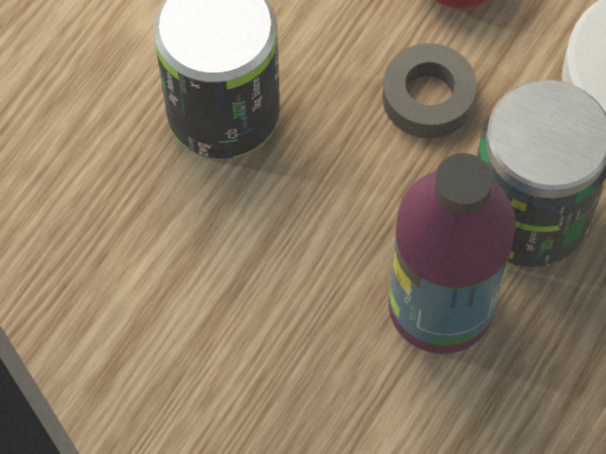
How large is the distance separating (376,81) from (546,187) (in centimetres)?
19.4

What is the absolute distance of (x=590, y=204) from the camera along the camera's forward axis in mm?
1026

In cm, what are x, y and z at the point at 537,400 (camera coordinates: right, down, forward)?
(14.2, 10.5, 105.4)

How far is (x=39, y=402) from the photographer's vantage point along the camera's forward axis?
95.5 cm

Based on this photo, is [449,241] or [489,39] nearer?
[449,241]

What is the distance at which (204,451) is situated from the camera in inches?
41.00

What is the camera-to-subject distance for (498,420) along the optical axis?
3.441 feet

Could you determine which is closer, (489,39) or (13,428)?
(13,428)

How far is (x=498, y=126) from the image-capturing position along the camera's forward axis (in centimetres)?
100.6

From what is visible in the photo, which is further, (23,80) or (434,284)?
(23,80)

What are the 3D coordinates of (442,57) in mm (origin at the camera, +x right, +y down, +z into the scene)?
(91, -110, 1132)

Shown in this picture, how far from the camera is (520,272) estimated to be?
3.573 ft

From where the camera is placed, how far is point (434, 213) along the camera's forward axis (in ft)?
3.081

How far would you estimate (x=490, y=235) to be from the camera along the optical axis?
0.946 m

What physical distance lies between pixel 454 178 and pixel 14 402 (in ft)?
0.874

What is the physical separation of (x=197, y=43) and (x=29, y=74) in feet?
0.547

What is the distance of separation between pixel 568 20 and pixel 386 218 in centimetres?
19.2
